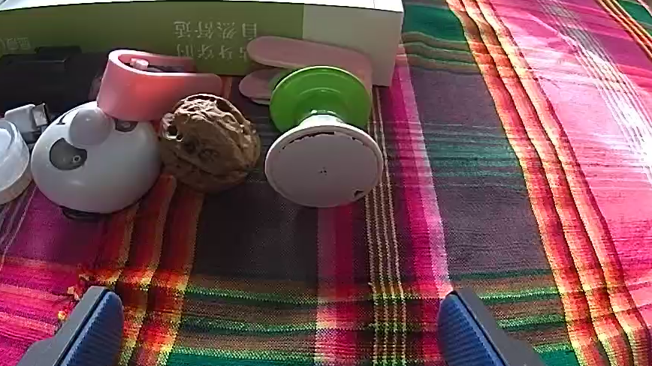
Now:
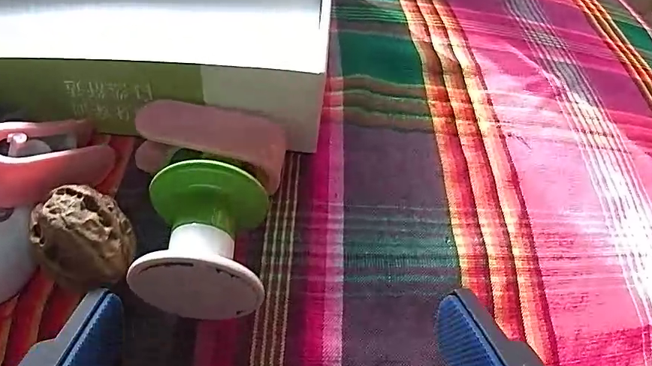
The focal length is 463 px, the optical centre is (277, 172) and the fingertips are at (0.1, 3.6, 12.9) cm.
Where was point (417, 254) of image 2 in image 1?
[485, 157]
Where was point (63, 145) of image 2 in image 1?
[177, 73]
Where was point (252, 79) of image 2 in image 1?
[348, 16]
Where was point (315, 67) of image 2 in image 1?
[397, 8]
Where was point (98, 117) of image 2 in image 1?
[201, 57]
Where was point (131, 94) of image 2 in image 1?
[238, 33]
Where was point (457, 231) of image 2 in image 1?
[513, 142]
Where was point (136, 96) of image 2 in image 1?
[242, 34]
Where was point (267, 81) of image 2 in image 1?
[361, 18]
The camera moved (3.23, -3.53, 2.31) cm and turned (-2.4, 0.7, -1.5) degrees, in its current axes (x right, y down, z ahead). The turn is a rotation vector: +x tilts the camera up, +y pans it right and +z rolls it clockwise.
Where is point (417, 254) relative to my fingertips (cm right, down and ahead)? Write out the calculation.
In image 1: (485, 157)
Lens distortion: noticeable, but triangulation still works here
Corrected for the turn = (485, 157) rotated by (2.4, -0.7, 1.5) degrees = (479, 143)
Parallax in y = 143 - 254 = -111 px
Pixels from centre = 143 - 172 = -29 px
Depth = (focal length × move down - pixels from centre × move ahead) / parallax = (463 × (-3.53) - (-29) × 2.31) / (-111) = (-1634.39 - (-66.99)) / (-111) = -1567.4 / (-111) = 14.1 cm
Right of the camera ≈ 4.5 cm
Down from the camera ≈ 2.6 cm
Offset = (right, down, depth) - fingertips = (4.5, 2.6, 14.1) - (0.1, 3.6, 12.9) = (4.4, -1.0, 1.2) cm
Between the fingers? maybe
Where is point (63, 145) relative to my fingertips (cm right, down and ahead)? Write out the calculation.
In image 1: (177, 73)
Lens distortion: too large to triangulate
Estimated depth ≈ 13.9 cm
Right of the camera ≈ -6.9 cm
Down from the camera ≈ -0.9 cm
Offset = (right, down, depth) - fingertips = (-6.9, -0.9, 13.9) - (0.1, 3.6, 12.9) = (-7.0, -4.5, 1.0) cm
Between the fingers? no
